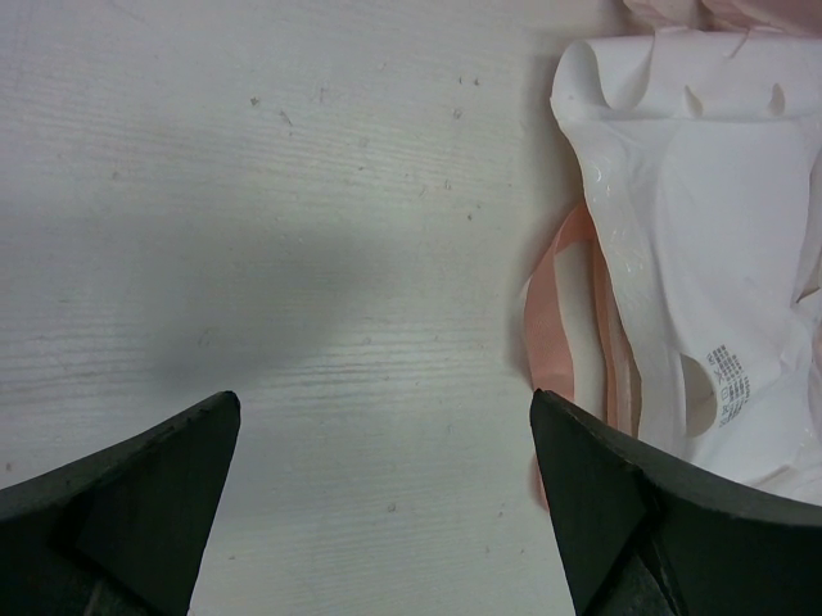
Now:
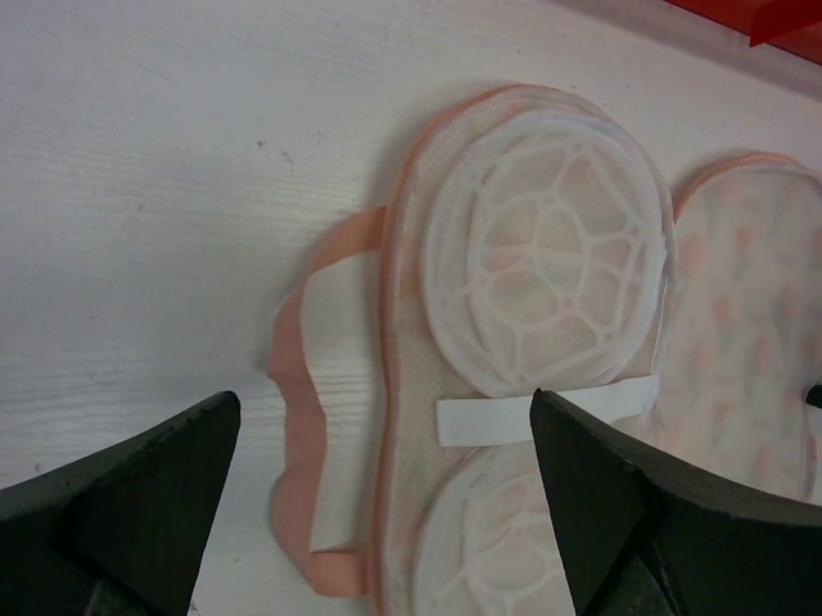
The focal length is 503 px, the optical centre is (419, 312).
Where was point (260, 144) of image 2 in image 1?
[253, 102]
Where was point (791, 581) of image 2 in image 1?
on the gripper
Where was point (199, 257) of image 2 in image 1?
[185, 233]
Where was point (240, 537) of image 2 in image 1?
[236, 535]
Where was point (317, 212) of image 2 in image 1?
[320, 182]
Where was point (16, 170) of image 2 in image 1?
out of view
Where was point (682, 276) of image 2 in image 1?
hidden
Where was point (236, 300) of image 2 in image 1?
[228, 282]
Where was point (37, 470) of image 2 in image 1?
[11, 469]
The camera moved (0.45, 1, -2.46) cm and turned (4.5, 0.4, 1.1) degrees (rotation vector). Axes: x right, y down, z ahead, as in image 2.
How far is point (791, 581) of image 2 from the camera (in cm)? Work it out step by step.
Same point in image 1: it moves with the camera, so can't triangulate
Depth ≈ 5.3 cm
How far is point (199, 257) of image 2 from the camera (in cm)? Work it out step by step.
Same point in image 1: (185, 233)
Lens distortion: small
With the camera's turn undone = (185, 233) rotated by (-4.5, -0.4, -1.1) degrees = (182, 277)
Disparity in y = 277 − 257 = 20 px
Pixels from centre = 277 − 312 = -35 px
Depth = (focal length × move down − pixels from centre × move ahead) / disparity = (503 × 1 − (-35) × (-2.46)) / 20 = (503 − 86.1) / 20 = 416.9 / 20 = 20.8 cm
